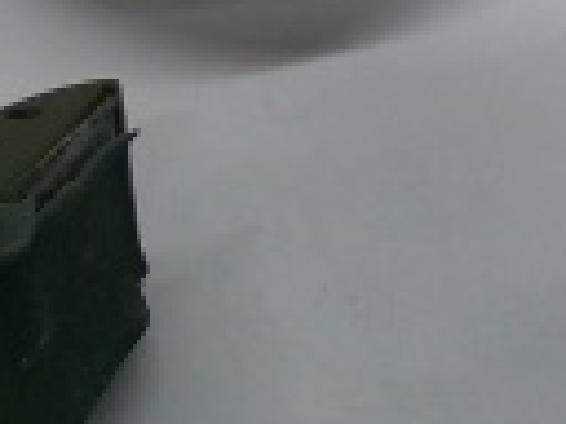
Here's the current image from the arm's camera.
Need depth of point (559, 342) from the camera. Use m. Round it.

0.11 metres.

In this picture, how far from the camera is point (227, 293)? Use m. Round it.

The depth is 0.12 metres.

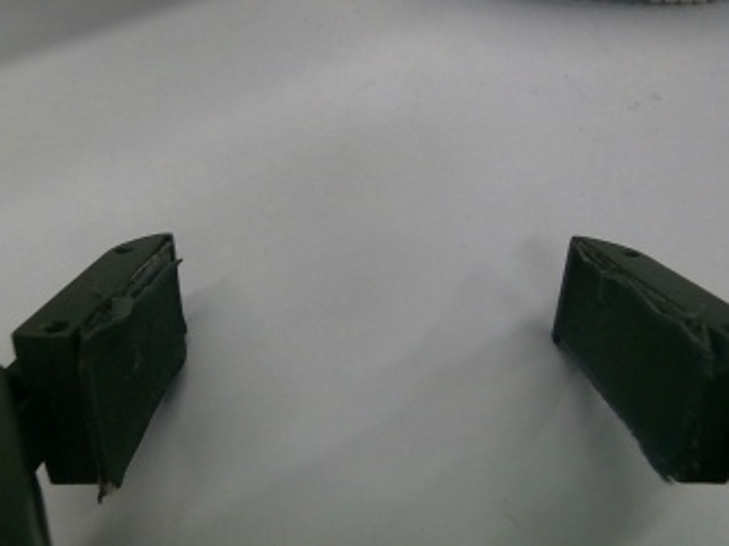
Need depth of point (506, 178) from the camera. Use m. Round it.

0.13 metres.

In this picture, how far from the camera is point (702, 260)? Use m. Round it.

The depth is 0.12 metres.

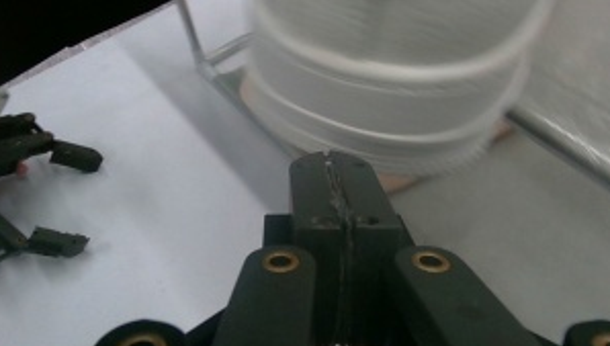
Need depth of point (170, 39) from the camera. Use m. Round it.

0.49 metres.

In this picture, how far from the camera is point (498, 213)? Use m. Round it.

The depth is 0.34 metres.

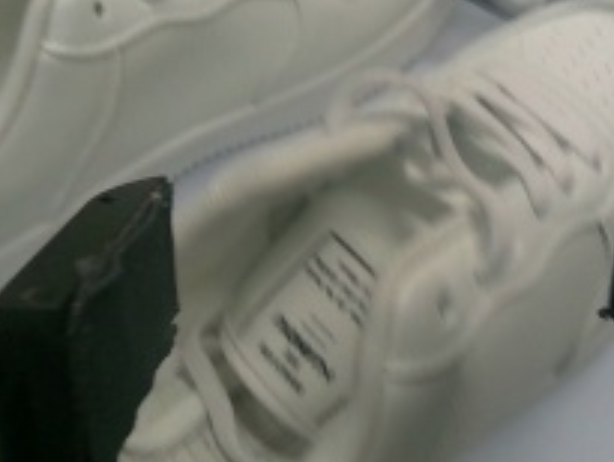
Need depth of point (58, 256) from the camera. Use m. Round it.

0.08 metres.

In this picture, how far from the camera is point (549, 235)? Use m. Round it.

The depth is 0.17 metres.

